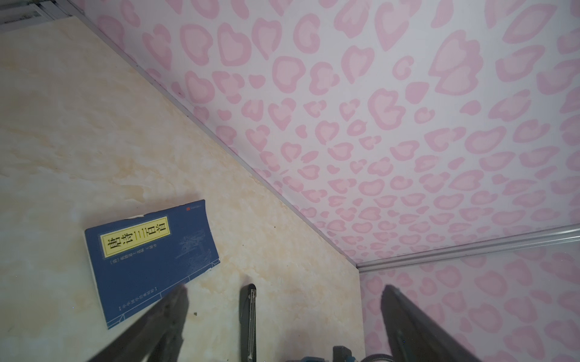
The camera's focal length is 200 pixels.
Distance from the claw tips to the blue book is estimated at 12.6 inches.
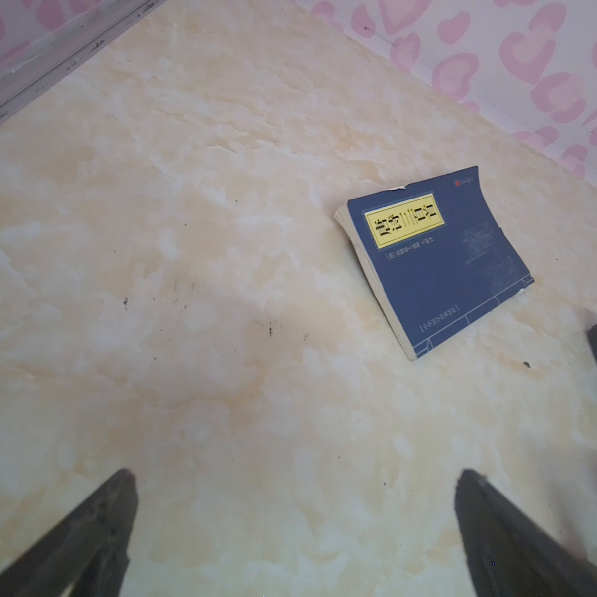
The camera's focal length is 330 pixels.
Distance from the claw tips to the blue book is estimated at 10.1 inches.
